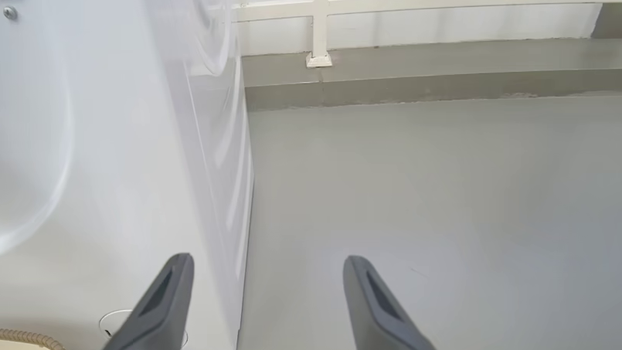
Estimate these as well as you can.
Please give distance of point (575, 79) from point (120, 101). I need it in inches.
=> It comes to 45.1 inches.
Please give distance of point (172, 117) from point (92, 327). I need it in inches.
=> It comes to 12.1 inches.
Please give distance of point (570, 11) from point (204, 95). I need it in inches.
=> It comes to 47.5 inches.
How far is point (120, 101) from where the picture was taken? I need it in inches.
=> About 9.7 inches from the camera.
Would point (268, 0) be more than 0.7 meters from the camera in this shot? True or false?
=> true
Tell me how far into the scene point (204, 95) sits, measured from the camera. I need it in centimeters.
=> 34.3 centimeters or so.
